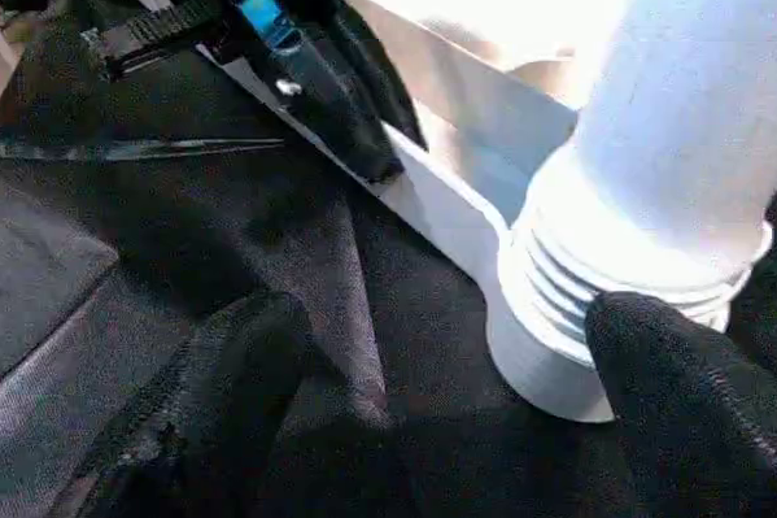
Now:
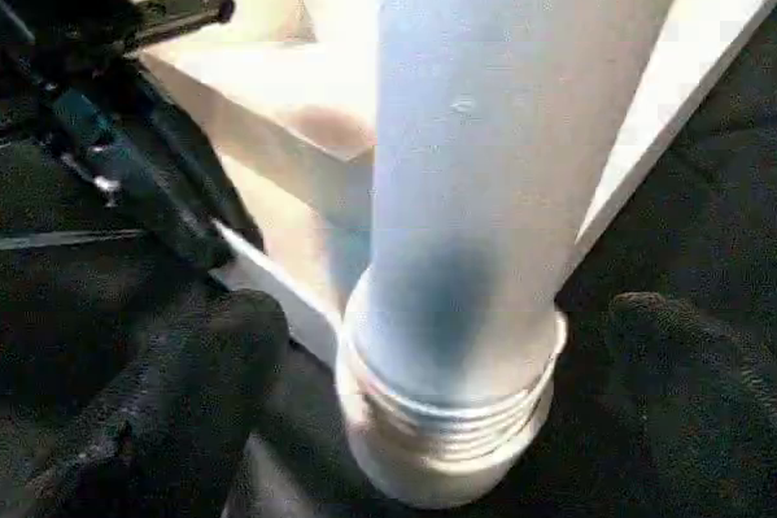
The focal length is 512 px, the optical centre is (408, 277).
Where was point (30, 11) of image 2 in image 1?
out of view
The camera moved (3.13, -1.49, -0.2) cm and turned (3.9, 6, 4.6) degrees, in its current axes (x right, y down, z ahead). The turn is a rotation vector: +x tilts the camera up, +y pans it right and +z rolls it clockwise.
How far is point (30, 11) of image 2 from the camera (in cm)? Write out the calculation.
Match in image 1: out of view, so can't triangulate
Depth: about 16.6 cm
